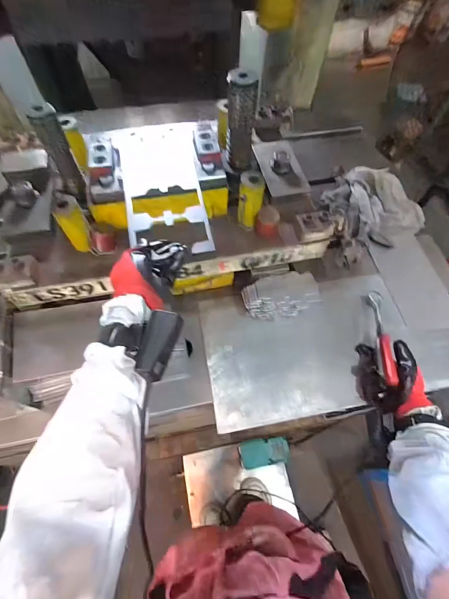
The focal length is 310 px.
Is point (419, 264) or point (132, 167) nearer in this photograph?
point (132, 167)

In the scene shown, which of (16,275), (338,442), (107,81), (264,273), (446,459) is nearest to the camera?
(446,459)

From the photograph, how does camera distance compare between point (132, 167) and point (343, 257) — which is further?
point (343, 257)

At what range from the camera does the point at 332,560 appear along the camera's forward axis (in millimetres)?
417

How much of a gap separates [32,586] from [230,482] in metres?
1.138

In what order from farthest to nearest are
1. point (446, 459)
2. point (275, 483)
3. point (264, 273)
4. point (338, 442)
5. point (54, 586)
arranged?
1. point (338, 442)
2. point (275, 483)
3. point (264, 273)
4. point (446, 459)
5. point (54, 586)

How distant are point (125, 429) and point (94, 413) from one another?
33mm

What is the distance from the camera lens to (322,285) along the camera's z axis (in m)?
0.690

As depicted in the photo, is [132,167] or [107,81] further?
[107,81]

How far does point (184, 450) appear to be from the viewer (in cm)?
123.4

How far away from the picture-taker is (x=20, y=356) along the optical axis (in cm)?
50.5

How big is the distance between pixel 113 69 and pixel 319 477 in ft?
8.047

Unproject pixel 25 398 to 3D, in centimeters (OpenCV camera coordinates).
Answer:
(-32.9, 16.3, 51.8)

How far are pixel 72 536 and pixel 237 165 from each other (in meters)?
0.565

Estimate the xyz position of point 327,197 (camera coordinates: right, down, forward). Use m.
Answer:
(0.262, -0.259, 0.792)

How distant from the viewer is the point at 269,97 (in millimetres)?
939

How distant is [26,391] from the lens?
1.703 ft

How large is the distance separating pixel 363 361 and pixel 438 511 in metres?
0.272

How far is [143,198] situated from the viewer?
506 mm

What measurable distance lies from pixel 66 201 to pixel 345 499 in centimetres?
146.6

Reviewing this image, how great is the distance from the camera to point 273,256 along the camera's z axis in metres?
0.586

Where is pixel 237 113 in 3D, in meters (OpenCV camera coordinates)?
(0.020, -0.291, 0.490)

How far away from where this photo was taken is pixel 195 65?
1.906m
